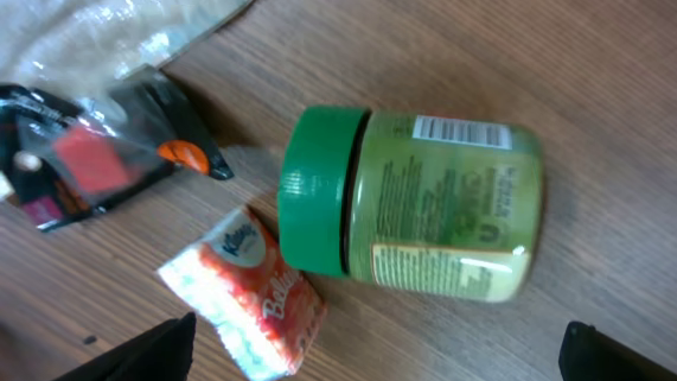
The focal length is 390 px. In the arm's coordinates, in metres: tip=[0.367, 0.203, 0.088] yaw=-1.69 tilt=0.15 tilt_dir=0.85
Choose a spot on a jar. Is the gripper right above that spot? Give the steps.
Jar: at (409, 198)
Going straight down, the gripper lands at: (387, 276)
Error right in the picture ≈ 0.007 m
Error up in the picture ≈ 0.028 m
Picture right, in the arm's axes = (cos(yaw), sin(yaw)) = (cos(-1.69), sin(-1.69)) = (-0.119, -0.993)
Picture up, in the arm's axes = (-sin(yaw), cos(yaw)) = (0.993, -0.119)
Move = error right × picture right + error up × picture up = 0.007 × (-0.119, -0.993) + 0.028 × (0.993, -0.119) = (0.027, -0.010) m
Target = tip + move = (0.367, 0.203) + (0.027, -0.010) = (0.394, 0.193) m
Length of the move = √(0.027² + (-0.010)²) = 0.029 m
Lined up (within 0.02 m)? 0.029 ≥ 0.02, so no
